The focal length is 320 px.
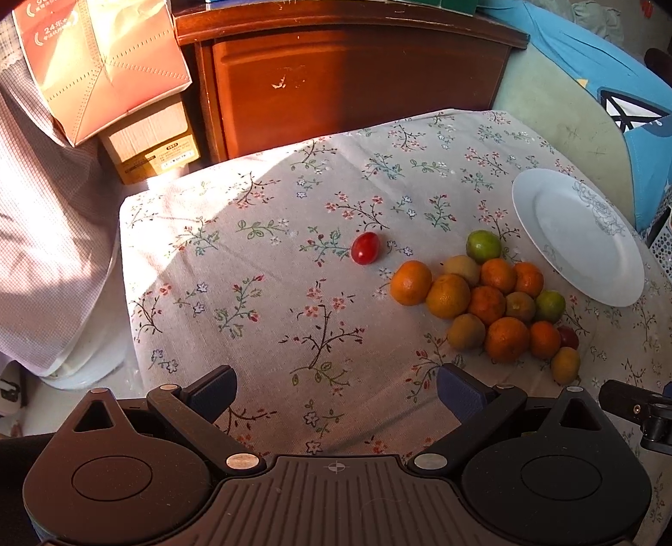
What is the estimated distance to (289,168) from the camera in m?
0.318

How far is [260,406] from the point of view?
17.8 centimetres

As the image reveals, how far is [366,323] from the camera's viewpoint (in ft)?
0.727

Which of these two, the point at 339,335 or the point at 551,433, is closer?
the point at 551,433

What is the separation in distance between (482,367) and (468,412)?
0.118 metres

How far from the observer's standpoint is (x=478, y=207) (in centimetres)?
30.7

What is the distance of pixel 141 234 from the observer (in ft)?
0.834

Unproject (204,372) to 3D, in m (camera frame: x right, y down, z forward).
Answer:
(-0.084, 0.063, 0.186)

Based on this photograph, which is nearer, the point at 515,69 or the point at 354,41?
the point at 354,41

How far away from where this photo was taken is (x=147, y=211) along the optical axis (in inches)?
10.72

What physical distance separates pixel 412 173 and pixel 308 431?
0.896 ft

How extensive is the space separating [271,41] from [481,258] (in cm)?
27.9

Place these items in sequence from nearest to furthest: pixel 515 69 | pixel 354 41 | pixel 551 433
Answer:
pixel 551 433 < pixel 354 41 < pixel 515 69

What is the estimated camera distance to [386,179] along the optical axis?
0.316m

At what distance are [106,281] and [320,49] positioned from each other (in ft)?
1.417

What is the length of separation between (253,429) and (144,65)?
14.26 inches

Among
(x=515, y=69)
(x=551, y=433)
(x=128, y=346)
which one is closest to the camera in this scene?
(x=551, y=433)

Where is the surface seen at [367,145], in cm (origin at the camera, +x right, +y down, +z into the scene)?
(3.6, -14.7, 35.0)

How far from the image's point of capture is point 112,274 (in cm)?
41.0

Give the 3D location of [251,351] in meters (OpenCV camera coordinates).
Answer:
(-0.056, 0.051, 0.201)

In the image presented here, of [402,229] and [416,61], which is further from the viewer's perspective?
[416,61]

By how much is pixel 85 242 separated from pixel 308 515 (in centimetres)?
45.5

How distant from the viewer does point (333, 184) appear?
0.307 metres
